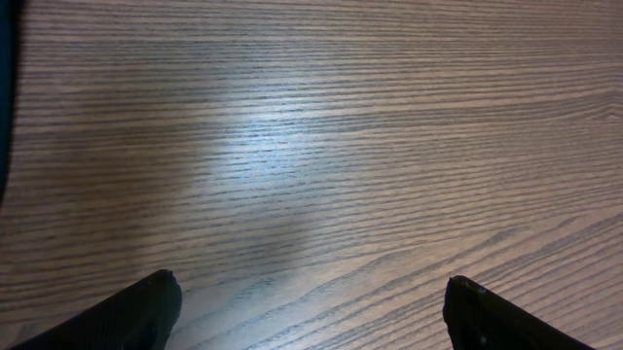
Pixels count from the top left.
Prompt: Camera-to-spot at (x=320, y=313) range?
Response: Roughly 19.7 centimeters from the viewpoint.

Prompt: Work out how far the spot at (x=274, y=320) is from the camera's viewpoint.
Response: I'd estimate 18.8 centimeters.

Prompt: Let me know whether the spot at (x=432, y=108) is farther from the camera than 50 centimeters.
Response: Nope.

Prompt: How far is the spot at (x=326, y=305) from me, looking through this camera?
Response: About 19.8 centimeters.

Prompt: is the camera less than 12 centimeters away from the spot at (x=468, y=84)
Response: Nope.

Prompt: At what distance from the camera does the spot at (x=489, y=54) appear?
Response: Maybe 22.2 centimeters.

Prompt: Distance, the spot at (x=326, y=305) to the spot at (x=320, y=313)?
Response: They're about 0.6 centimeters apart.

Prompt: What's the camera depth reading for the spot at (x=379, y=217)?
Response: Around 20.4 centimeters.

